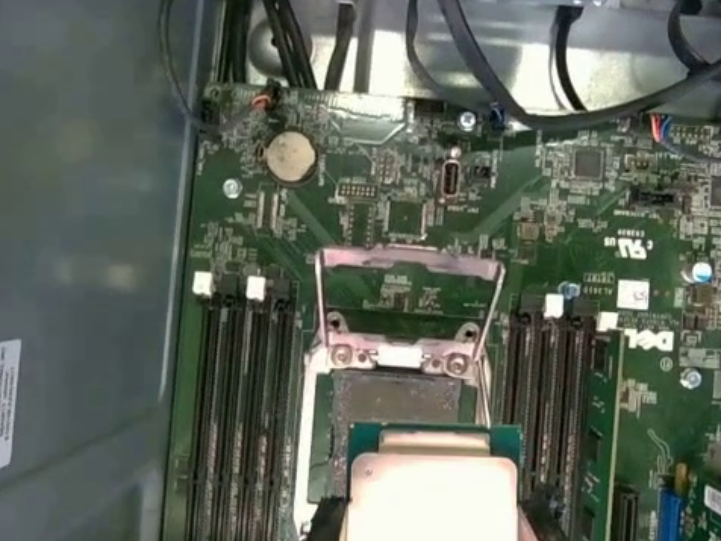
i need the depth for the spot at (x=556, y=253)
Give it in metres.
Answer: Approx. 0.245 metres
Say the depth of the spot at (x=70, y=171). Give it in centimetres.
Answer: Approx. 15.8 centimetres
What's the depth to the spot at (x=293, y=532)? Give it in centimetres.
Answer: Approx. 24.4 centimetres
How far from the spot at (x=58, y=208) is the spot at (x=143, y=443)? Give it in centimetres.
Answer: Approx. 11.2 centimetres
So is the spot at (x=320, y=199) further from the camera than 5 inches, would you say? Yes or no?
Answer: Yes
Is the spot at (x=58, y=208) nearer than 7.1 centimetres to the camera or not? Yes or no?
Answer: No
